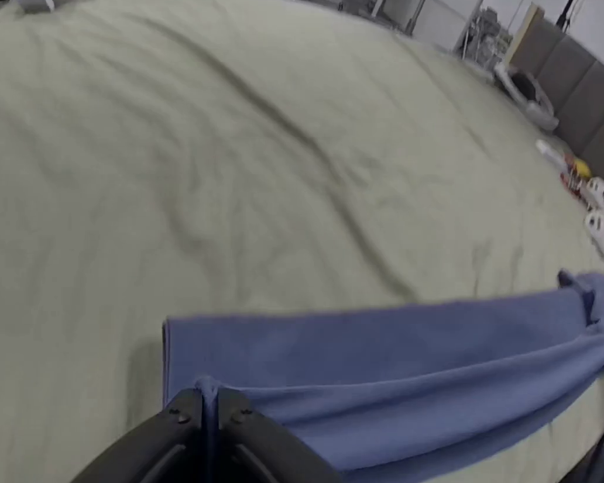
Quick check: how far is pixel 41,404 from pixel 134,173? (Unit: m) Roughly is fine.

Roughly 0.18 m.

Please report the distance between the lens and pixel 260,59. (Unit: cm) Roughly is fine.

Roughly 44 cm.

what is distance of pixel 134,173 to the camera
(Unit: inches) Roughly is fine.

Roughly 9 in.

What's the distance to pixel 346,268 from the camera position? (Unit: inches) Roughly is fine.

Roughly 10 in.

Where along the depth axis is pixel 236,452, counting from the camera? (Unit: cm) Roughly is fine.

Roughly 7 cm.

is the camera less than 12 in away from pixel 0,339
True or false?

True.

